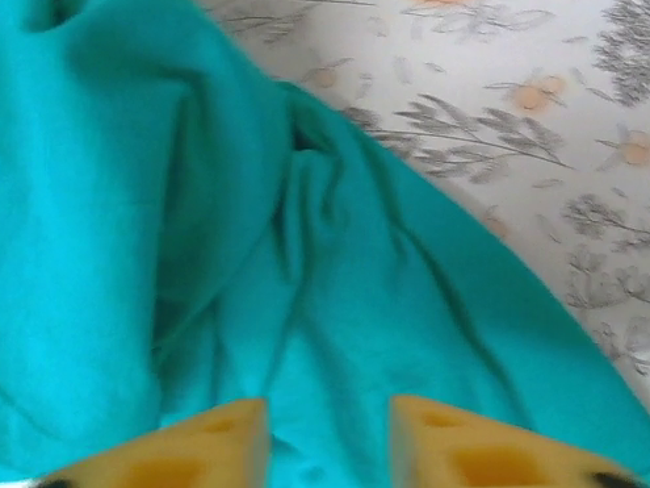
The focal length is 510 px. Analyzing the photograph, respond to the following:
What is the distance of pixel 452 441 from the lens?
0.074 m

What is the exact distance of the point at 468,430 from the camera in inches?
3.01

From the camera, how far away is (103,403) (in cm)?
13.9

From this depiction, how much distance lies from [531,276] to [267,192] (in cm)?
10.4

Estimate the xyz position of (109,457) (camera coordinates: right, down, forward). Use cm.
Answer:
(-3.0, 2.9, 7.1)

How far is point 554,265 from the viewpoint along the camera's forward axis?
0.673 feet

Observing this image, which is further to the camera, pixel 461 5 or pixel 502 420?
pixel 461 5

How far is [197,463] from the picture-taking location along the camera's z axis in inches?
2.84

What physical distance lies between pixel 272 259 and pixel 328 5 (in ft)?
0.417

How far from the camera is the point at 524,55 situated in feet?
0.720

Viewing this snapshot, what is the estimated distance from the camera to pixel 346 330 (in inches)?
7.47

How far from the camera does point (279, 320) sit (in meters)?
0.184

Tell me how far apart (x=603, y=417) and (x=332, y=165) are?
0.133m

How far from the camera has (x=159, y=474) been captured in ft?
0.241

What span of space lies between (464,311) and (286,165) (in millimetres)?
85

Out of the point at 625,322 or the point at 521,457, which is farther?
the point at 625,322

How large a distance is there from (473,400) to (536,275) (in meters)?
0.052

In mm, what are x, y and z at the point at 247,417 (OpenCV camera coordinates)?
(-12, 27, 82)

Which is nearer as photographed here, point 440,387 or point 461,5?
point 440,387

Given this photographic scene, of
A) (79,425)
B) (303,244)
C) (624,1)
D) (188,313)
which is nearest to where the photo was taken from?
(79,425)

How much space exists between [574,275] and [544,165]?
0.153 feet

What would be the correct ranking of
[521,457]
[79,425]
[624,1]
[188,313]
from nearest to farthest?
[521,457] → [79,425] → [188,313] → [624,1]

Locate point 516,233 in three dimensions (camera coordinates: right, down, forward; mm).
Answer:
(78, -4, 209)
